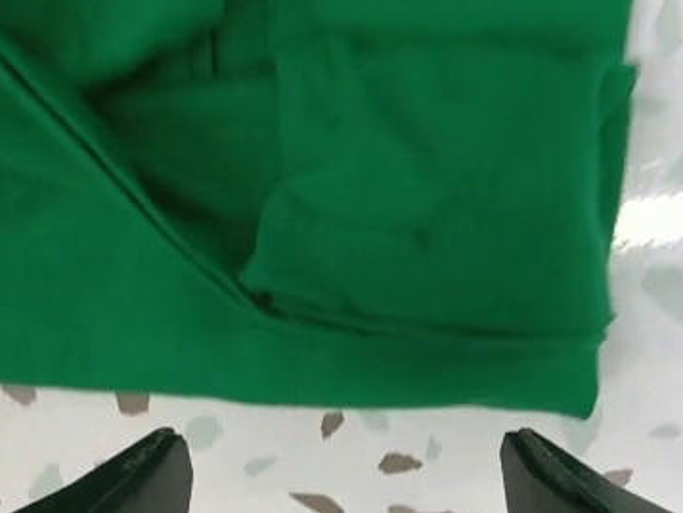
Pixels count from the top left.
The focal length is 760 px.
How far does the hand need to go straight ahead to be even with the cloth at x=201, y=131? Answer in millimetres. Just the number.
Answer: 86
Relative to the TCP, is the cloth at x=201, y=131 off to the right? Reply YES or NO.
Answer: NO
